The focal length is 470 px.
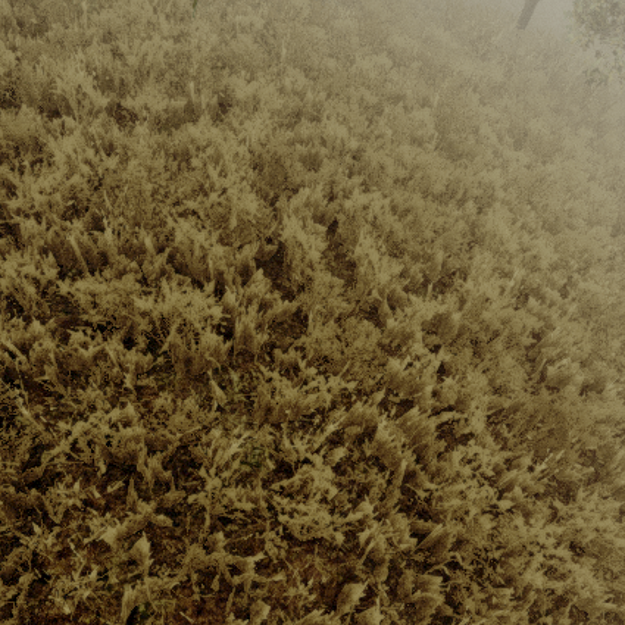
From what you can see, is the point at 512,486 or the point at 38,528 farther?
the point at 512,486

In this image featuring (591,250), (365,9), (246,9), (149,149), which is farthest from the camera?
(365,9)

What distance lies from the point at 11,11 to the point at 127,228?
138 inches

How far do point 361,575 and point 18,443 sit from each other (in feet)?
7.48

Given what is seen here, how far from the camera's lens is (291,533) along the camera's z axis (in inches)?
118

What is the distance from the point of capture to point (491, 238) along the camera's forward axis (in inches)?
218

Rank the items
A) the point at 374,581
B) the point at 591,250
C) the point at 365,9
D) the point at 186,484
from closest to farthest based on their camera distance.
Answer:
1. the point at 374,581
2. the point at 186,484
3. the point at 591,250
4. the point at 365,9

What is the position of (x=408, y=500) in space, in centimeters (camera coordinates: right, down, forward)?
(73, 144, 337)

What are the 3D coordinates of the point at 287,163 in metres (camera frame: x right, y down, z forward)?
(-0.21, -1.45, 5.06)

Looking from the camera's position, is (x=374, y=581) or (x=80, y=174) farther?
(x=80, y=174)

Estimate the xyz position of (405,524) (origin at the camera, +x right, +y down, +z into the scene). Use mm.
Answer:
(608, 1394, 2886)

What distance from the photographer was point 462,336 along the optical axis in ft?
15.0

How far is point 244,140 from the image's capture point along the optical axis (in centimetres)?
560

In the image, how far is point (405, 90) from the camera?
25.7ft

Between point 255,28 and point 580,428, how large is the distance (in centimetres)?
717

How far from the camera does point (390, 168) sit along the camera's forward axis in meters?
5.59

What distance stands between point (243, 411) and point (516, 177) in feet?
19.1

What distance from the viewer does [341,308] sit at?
4380 mm

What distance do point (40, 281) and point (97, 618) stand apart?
2.23 m

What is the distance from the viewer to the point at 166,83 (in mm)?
5822

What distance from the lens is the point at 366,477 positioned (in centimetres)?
342

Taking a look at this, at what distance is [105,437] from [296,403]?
125 cm

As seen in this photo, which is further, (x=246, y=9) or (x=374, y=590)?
(x=246, y=9)
